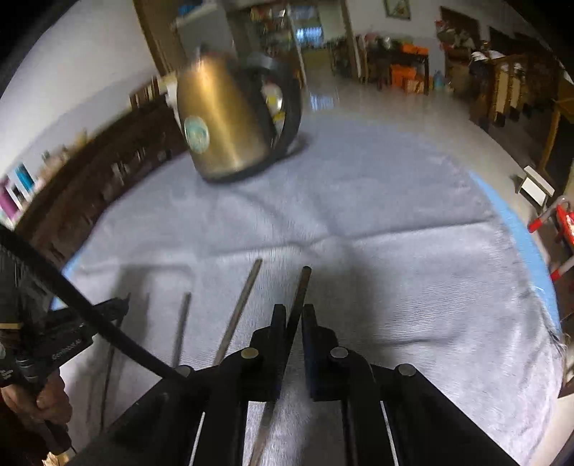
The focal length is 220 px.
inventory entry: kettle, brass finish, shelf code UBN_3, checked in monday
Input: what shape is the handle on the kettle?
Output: it's a curved loop.
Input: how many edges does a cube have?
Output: twelve edges
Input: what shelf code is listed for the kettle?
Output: UBN_3
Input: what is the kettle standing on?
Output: the grey cloth
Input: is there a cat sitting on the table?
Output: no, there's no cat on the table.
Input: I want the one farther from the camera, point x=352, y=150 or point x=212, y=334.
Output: Point x=352, y=150.
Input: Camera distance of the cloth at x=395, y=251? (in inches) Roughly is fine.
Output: About 8 inches.
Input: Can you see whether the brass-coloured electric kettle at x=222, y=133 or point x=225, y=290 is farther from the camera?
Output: The brass-coloured electric kettle at x=222, y=133.
